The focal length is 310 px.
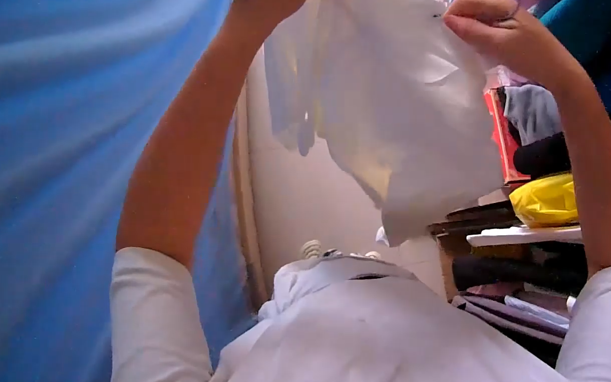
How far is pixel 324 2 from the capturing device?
26.3cm

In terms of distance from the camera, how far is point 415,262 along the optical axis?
1.18m

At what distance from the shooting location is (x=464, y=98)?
0.868 feet

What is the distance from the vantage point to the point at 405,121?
0.36 meters

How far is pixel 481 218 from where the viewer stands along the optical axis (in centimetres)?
97.8

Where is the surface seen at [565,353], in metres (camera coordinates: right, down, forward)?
(0.224, 0.153, 0.174)

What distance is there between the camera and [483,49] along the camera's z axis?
0.682ft

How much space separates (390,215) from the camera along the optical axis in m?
0.64

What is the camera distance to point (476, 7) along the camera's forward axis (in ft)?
0.61

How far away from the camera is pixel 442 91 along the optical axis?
273mm
